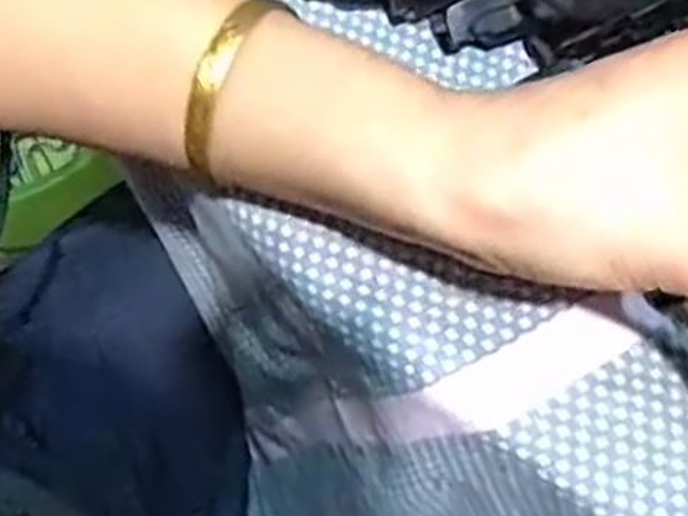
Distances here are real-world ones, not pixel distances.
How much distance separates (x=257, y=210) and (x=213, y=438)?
30.0cm

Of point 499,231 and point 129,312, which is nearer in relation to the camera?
point 499,231

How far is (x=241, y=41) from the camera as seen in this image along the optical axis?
0.258m

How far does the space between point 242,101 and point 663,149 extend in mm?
105

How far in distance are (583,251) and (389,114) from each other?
57mm

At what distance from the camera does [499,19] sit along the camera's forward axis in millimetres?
319

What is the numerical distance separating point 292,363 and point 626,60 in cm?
20.0

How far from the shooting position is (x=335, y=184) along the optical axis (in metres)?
0.250

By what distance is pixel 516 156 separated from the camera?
220mm

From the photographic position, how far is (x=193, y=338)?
57.0 cm

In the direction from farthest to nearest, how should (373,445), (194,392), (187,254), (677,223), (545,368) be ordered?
(194,392)
(187,254)
(373,445)
(545,368)
(677,223)

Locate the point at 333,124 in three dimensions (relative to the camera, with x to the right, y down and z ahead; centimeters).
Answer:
(-0.3, -3.4, 24.7)

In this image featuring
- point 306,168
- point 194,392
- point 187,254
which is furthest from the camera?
point 194,392

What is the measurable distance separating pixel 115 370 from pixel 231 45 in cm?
34.2

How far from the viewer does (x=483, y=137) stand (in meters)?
0.226

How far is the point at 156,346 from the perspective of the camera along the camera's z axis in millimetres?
566

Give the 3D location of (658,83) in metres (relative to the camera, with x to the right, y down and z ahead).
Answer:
(0.069, -0.039, 0.221)

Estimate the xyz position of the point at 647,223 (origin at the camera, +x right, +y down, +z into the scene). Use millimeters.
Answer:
(65, -8, 218)

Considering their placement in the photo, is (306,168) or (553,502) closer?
(306,168)

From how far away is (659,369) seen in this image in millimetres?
305

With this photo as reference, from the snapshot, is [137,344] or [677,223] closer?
[677,223]

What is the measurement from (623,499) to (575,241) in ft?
0.350

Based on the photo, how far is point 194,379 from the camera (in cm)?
57.7
